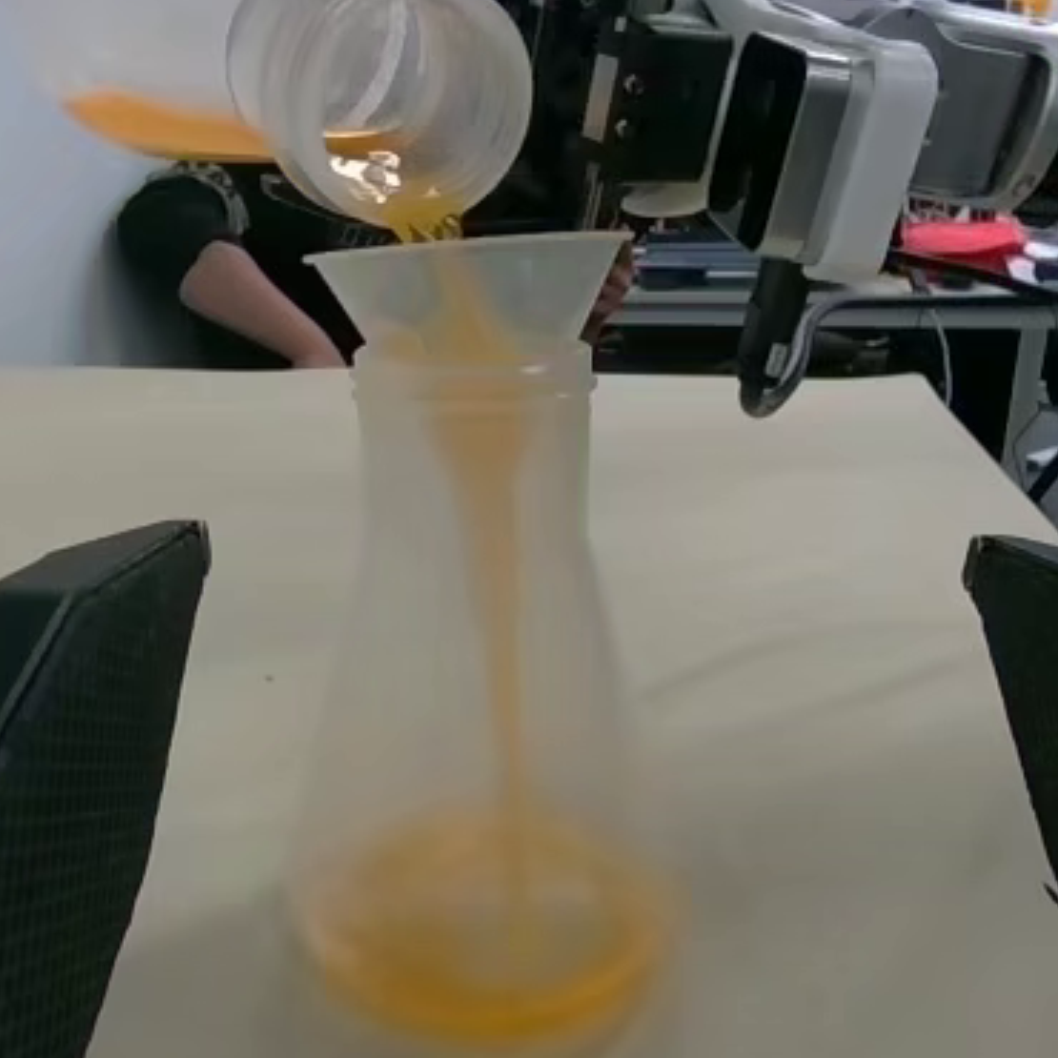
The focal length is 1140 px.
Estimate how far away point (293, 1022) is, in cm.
22.4
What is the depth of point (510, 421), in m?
0.19
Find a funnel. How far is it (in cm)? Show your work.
Pixel: (518, 293)
Opposite edges: (468, 242), (477, 358)
Apparent size = sqrt((477 - 468)^2 + (358 - 242)^2) = 116 px
Actual size ≈ 1.9 cm
Distance from the camera = focal length * actual size / apparent size = 1140 * 1.9 / 116 = 18.7 cm
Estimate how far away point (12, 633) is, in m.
0.07
